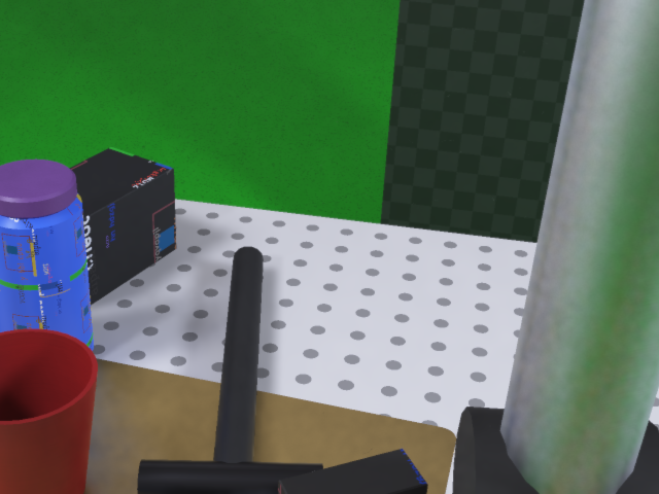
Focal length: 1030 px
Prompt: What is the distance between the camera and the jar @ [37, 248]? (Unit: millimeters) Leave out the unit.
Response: 659

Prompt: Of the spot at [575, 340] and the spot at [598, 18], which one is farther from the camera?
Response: spot at [575, 340]

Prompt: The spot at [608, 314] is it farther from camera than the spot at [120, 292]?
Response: No

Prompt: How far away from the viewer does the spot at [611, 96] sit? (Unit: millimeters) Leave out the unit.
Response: 346

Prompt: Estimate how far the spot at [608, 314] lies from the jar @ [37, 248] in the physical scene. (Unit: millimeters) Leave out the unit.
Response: 400

